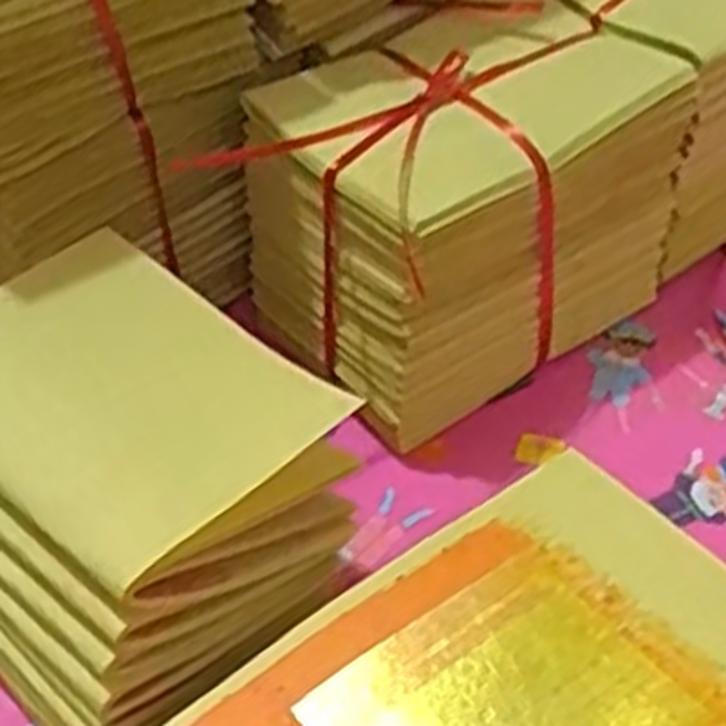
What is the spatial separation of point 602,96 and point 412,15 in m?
0.111

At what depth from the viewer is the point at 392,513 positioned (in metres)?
0.534

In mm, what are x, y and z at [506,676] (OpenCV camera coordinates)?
(49, 107, 406)

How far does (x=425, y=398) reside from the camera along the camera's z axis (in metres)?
0.546

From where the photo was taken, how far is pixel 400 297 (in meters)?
0.504

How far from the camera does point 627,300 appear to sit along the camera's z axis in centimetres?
60.0

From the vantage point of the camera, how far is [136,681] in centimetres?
40.7

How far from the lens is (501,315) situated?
0.544 m

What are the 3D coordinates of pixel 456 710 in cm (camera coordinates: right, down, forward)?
(3.1, 11.6, 39.7)

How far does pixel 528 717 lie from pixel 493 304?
0.200 meters

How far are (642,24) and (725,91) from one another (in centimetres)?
4.8

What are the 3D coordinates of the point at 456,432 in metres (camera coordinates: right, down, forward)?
(0.043, 0.034, 0.573)

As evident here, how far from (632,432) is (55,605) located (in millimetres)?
284

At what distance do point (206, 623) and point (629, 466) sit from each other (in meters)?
0.220

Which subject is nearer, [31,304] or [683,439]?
[31,304]

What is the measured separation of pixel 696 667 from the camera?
41.1 centimetres

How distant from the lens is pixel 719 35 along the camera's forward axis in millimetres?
552

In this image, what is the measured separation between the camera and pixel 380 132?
0.511 metres

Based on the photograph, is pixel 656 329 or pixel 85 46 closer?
pixel 85 46

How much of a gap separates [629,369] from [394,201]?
6.70 inches
